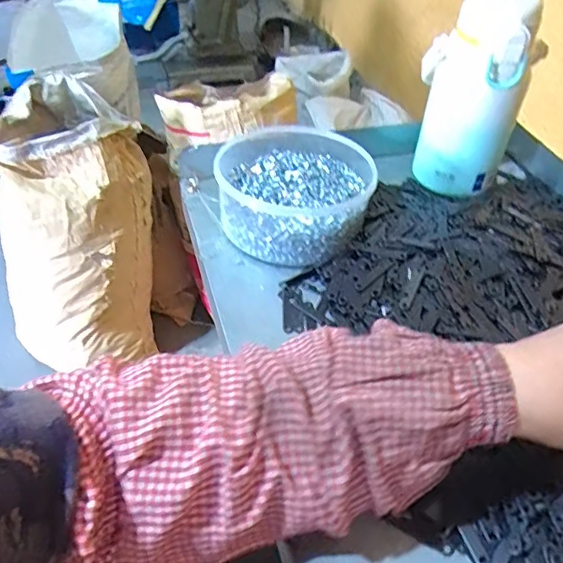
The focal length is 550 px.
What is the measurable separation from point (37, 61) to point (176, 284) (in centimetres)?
76.1

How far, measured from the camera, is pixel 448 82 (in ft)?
1.784

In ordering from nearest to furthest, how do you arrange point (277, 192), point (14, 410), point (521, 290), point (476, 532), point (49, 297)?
point (14, 410), point (476, 532), point (521, 290), point (277, 192), point (49, 297)

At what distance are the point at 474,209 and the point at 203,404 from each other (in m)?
0.390

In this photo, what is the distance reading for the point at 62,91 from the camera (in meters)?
1.344

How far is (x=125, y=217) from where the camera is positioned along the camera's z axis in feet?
3.872

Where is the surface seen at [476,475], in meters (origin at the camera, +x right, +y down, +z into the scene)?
(0.123, 0.123, 0.348)

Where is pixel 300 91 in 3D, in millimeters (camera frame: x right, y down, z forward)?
(72, -719, 2086)

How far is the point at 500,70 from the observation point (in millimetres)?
506

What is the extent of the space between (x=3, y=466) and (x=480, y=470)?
275 millimetres

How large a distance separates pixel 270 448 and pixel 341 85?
2.154 metres

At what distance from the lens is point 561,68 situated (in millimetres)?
1513

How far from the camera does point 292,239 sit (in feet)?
1.615

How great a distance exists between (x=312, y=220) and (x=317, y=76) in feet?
6.133

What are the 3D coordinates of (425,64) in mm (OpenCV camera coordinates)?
(150, -226, 575)

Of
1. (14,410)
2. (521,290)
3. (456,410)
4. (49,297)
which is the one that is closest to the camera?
(14,410)

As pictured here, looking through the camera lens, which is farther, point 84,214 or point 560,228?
point 84,214

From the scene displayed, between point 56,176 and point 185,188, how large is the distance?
0.647 m

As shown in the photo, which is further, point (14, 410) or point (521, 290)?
point (521, 290)

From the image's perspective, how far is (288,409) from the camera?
0.282m

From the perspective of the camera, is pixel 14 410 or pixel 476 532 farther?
pixel 476 532

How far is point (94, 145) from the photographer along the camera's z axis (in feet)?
3.704

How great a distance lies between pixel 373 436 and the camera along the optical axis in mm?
269
